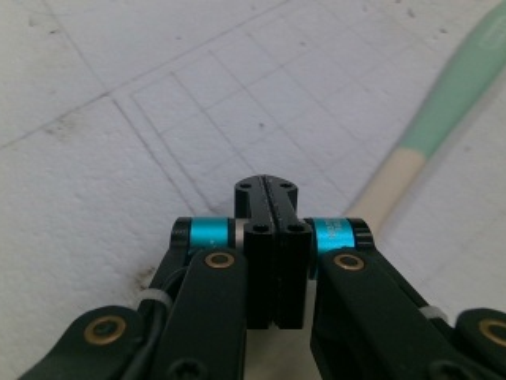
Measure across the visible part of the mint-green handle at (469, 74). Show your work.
True span ~ 1.8 cm
Edges: (449, 60), (486, 87)
Span in pixels = sqrt((486 - 449)**2 + (87 - 60)**2) = 46 px
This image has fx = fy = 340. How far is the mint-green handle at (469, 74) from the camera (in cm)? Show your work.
Distance from the camera = focal length * true span / span in pixels = 340 * 1.8 / 46 = 13.3 cm
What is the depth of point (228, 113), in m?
0.133
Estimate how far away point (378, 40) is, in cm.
15.0
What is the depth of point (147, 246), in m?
0.110
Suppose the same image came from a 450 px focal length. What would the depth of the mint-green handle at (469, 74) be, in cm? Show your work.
Distance from the camera = focal length * true span / span in pixels = 450 * 1.8 / 46 = 17.6 cm
